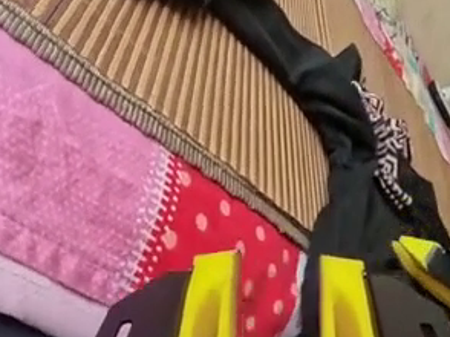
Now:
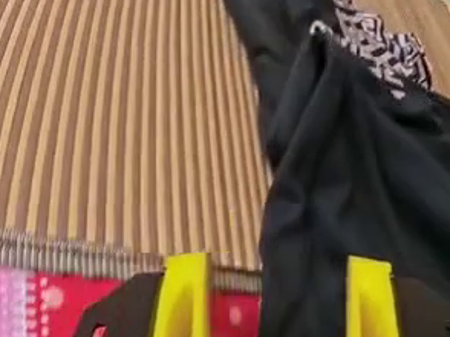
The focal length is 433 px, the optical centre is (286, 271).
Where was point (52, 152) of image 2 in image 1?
[193, 86]
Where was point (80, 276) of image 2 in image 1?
[203, 173]
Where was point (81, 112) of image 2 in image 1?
[210, 72]
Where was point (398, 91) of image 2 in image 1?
[394, 156]
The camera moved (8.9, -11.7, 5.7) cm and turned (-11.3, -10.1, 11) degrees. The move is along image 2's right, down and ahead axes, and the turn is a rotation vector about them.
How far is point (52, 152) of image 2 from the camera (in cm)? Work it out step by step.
Match in image 1: (193, 86)
Lens distortion: too large to triangulate
Depth ≈ 23.1 cm
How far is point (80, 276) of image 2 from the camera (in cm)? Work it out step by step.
Match in image 1: (203, 173)
Lens distortion: too large to triangulate
Depth ≈ 22.1 cm
